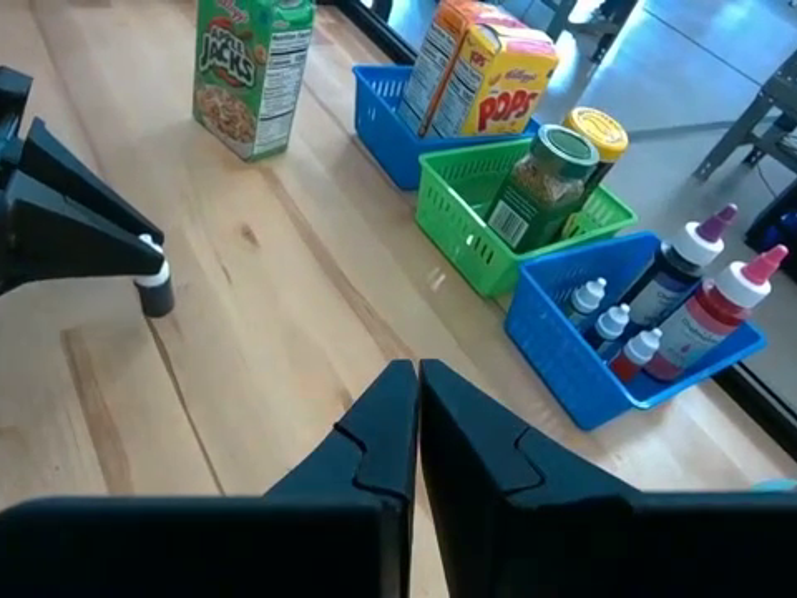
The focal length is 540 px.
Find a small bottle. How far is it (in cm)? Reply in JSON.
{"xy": [704, 321], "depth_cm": 34.5}
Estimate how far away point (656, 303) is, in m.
0.37
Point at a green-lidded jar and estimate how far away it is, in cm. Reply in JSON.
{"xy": [538, 196], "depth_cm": 36.5}
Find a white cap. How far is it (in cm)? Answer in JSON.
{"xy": [641, 346], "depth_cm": 35.0}
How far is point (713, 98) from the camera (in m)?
3.60
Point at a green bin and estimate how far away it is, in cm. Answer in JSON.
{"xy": [465, 171], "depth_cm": 43.3}
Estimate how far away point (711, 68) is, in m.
4.07
